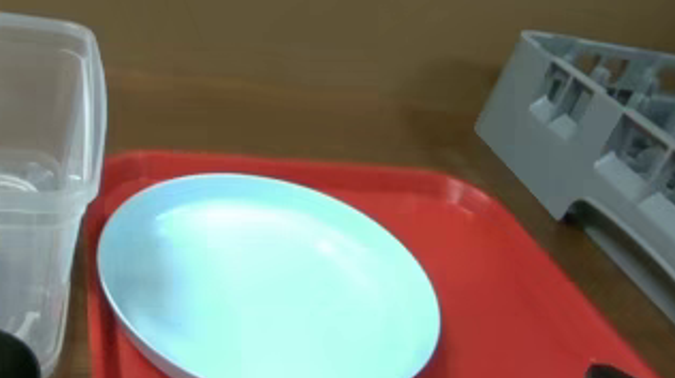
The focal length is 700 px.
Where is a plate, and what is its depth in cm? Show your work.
Location: (272, 295)
Opposite edges: (99, 254), (436, 338)
Size in pixels = sqrt((436 - 99)^2 + (338 - 254)^2) = 347 px
True size: about 18.0 cm
Distance from the camera = focal length * true size / size in pixels = 700 * 18.0 / 347 = 36.3 cm
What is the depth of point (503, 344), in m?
0.390
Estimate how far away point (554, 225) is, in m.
0.526
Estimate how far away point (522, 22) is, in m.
0.682
